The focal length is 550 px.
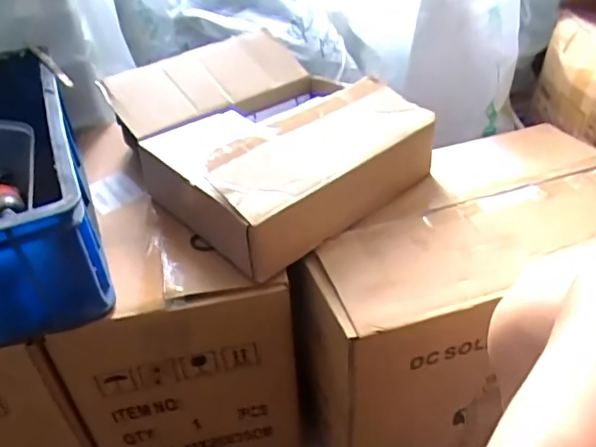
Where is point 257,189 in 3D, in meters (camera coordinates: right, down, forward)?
(-0.040, -0.034, 0.549)

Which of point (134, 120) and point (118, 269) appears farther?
point (134, 120)

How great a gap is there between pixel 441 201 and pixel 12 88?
0.556m

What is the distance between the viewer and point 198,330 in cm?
58.8

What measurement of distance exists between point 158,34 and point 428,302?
87.4cm

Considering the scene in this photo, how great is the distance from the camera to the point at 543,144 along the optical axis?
27.73 inches

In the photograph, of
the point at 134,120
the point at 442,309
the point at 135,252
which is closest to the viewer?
the point at 442,309

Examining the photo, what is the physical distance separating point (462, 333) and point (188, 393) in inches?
12.61

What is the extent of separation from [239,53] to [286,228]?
1.072 ft

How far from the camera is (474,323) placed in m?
0.570

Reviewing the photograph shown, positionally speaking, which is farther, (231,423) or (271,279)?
(231,423)

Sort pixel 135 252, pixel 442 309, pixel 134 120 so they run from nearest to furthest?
pixel 442 309 → pixel 135 252 → pixel 134 120

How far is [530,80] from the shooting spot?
1.204m

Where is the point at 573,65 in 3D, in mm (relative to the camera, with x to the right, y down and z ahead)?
(499, -286, 1033)

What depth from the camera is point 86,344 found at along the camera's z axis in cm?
56.7

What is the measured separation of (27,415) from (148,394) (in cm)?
13.4

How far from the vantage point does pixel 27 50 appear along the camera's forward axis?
72.2 cm

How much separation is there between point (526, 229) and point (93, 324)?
47.4 cm

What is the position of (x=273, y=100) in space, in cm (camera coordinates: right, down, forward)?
(-3.5, -17.8, 80.1)

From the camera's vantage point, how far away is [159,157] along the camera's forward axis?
63.2cm

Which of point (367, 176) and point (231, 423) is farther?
point (231, 423)

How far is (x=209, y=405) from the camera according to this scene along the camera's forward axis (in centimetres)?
67.5

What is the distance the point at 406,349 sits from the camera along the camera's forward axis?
0.565 meters
